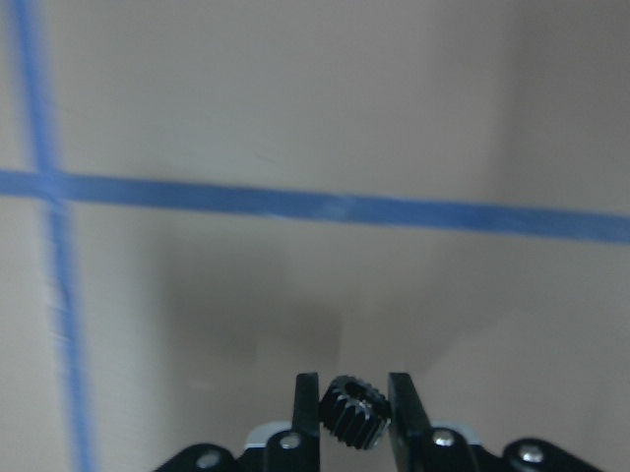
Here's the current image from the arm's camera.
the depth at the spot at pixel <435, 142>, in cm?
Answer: roughly 15.6 cm
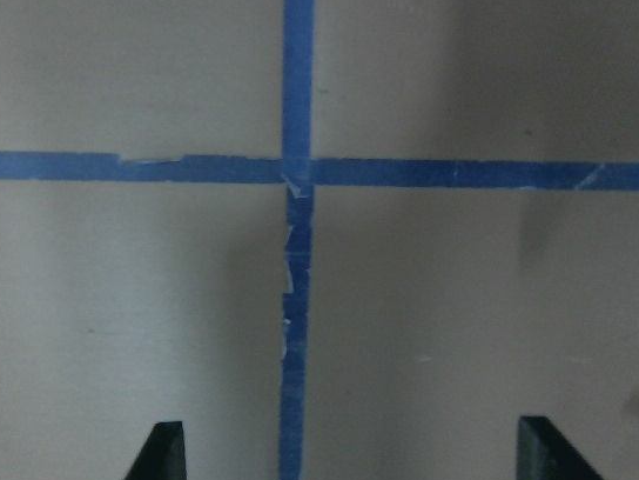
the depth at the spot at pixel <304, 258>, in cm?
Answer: roughly 20.4 cm
